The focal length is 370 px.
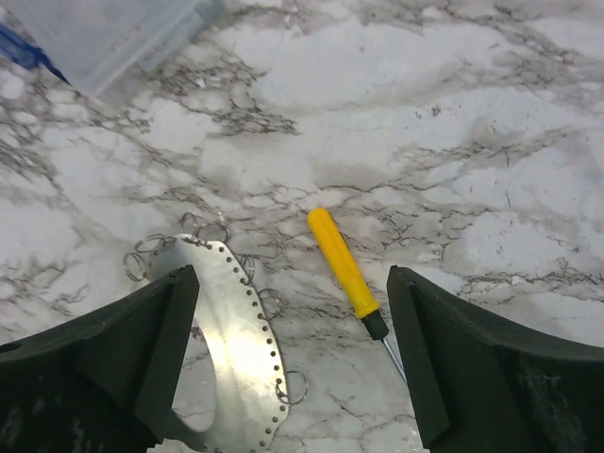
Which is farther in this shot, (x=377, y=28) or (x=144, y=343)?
(x=377, y=28)

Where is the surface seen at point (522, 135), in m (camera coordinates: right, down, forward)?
(0.157, -0.068, 0.264)

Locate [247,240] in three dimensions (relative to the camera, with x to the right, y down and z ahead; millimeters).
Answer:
(-43, 8, 281)

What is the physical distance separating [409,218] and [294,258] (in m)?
0.09

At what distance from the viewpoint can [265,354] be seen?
0.27 meters

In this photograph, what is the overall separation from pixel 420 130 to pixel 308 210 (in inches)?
4.03

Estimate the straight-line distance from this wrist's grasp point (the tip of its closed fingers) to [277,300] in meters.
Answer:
0.13

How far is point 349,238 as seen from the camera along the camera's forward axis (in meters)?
0.27

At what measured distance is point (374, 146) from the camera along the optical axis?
0.28 meters

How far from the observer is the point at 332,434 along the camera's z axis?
10.25 inches

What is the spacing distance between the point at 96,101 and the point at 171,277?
0.25 m

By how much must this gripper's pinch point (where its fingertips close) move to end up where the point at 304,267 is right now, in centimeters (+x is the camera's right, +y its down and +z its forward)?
(0.5, 0.9, 12.5)

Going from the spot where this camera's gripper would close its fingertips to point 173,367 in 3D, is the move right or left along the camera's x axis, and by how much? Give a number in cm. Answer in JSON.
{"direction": "left", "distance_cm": 3.9}

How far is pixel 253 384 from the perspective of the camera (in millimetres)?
269

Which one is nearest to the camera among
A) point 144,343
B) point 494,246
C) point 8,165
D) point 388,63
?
point 144,343

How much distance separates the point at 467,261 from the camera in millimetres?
260

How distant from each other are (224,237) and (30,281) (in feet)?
0.55

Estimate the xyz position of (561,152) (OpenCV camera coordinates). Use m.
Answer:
(0.182, -0.055, 0.260)

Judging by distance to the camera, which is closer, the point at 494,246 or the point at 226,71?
the point at 494,246

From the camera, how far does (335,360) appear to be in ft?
0.87

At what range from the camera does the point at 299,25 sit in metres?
0.29

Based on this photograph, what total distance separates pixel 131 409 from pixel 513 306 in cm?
24.7

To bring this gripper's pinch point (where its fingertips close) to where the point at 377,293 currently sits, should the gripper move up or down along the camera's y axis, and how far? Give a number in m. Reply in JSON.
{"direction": "down", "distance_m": 0.026}

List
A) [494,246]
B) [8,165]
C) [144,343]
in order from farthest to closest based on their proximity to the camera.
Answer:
[8,165] > [494,246] > [144,343]

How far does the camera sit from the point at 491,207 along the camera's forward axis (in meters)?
0.26
